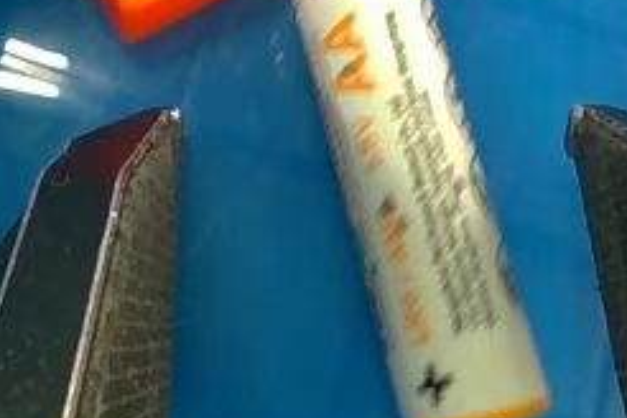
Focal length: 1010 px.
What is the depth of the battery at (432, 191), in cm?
10.2
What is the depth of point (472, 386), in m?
0.094
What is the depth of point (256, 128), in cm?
11.0
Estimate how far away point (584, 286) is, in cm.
10.7
